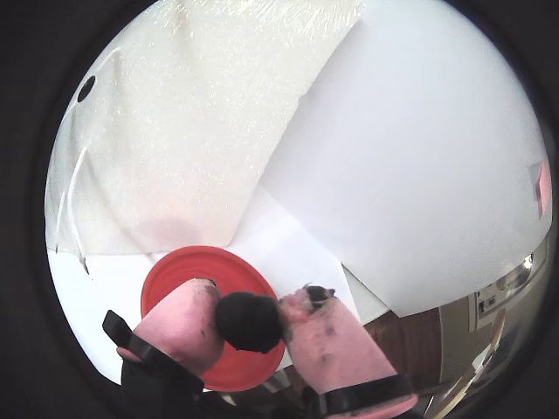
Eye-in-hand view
The range from the camera to point x=412, y=92 is 14.0cm.
The 3D distance between point x=412, y=92 and point x=471, y=144 comes to 3.5cm.
Point x=221, y=134 and point x=493, y=182 are 12.9cm apart.
From the viewpoint of this photo, point x=221, y=134 is 15.0cm away.
Seen from the camera, point x=423, y=176 lies at a depth of 14.0cm.
The distance between the camera and point x=456, y=109 comes out to 13.9cm.
The straight-line distance between point x=423, y=176 and point x=469, y=156 is 2.2cm.
